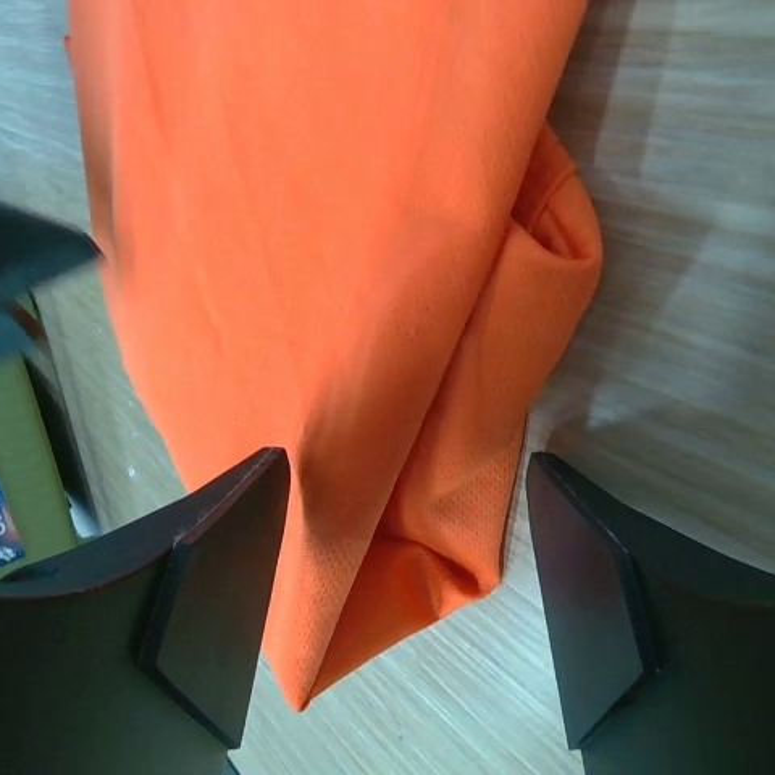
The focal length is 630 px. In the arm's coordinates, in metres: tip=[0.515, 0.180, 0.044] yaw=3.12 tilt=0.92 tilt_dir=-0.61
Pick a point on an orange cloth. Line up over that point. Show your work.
Orange cloth: at (346, 234)
Spot straight below the gripper: (403, 463)
Offset right in the picture ≈ -0.019 m
Offset up in the picture ≈ 0.051 m
Picture right, in the arm's axes = (cos(yaw), sin(yaw)) = (cos(3.12), sin(3.12)) = (-1.000, 0.022)
Picture up, in the arm's axes = (-sin(yaw), cos(yaw)) = (-0.022, -1.000)
Move = offset right * picture right + offset up * picture up = -0.019 * (-1.000, 0.022) + 0.051 * (-0.022, -1.000) = (0.018, -0.051) m
New position = tip + move = (0.515, 0.180) + (0.018, -0.051) = (0.533, 0.129) m
Distance to move = sqrt(0.018^2 + (-0.051)^2) = 0.054 m
Lined up before the move (within 0.02 m)? 0.054 >= 0.02, so no
